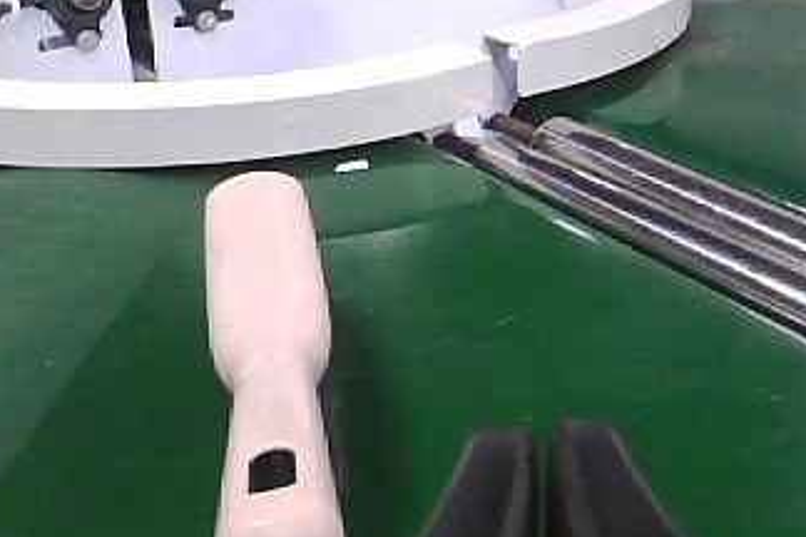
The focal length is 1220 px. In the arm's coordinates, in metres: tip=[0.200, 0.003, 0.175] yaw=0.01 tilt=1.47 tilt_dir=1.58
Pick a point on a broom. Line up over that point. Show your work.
Broom: pixel (264, 361)
Going straight down, the gripper lands: below the picture
Offset right in the picture ≈ -0.074 m
Offset up in the picture ≈ 0.200 m
Picture right, in the arm's axes = (cos(yaw), sin(yaw)) = (cos(0.01), sin(0.01)) = (1.000, 0.010)
Picture up, in the arm's axes = (-sin(yaw), cos(yaw)) = (-0.010, 1.000)
Move = offset right · picture right + offset up · picture up = -0.074 · (1.000, 0.010) + 0.200 · (-0.010, 1.000) = (-0.076, 0.199) m
Goal = tip + move = (0.200, 0.003) + (-0.076, 0.199) = (0.124, 0.202) m
Distance to move = √((-0.076)² + 0.199²) = 0.213 m
Lined up to begin with (within 0.02 m)? 0.213 ≥ 0.02, so no
